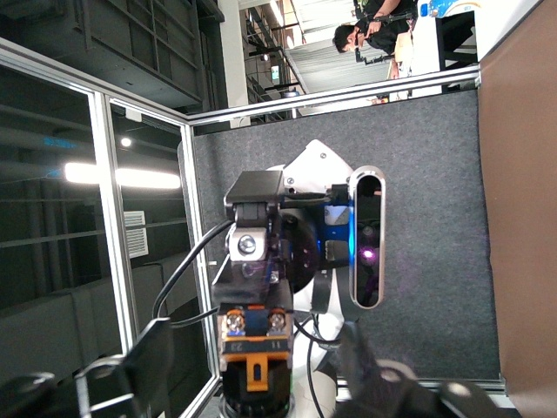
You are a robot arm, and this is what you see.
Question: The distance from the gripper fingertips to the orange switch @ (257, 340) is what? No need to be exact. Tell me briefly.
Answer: Something like 2 centimetres.

